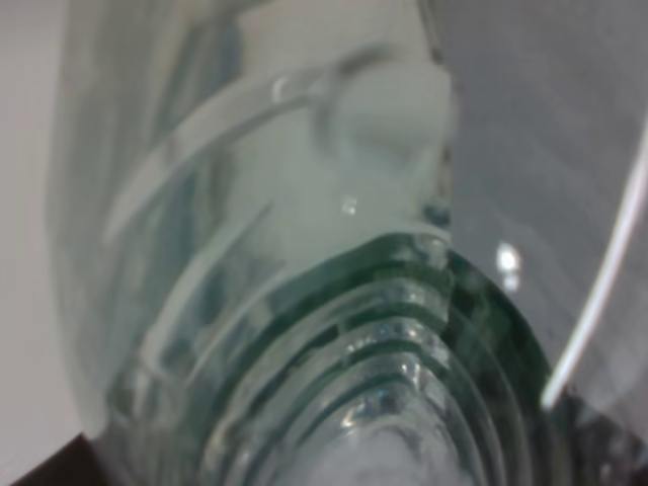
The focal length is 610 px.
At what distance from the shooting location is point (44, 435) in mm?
228

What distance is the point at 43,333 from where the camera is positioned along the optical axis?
0.21 metres

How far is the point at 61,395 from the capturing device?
0.23 meters

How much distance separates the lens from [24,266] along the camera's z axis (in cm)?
20.6
